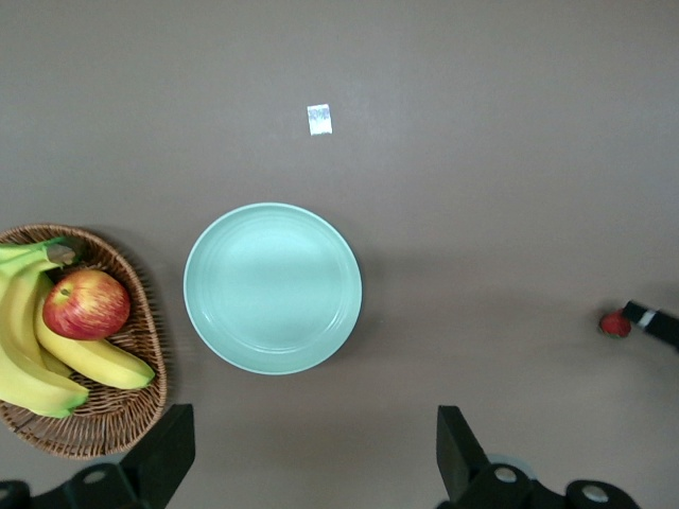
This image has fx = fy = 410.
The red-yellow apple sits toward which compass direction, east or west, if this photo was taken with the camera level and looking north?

west

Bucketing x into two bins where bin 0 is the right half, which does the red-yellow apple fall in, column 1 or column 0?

column 1

